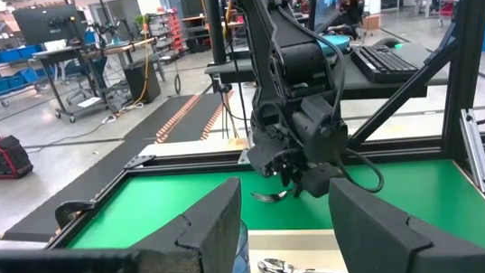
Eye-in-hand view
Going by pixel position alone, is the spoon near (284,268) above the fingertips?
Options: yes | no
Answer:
no
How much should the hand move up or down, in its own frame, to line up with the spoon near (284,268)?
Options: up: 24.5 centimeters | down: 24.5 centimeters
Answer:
down: 24.5 centimeters
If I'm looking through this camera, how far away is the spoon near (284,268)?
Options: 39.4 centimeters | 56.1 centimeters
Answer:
39.4 centimeters
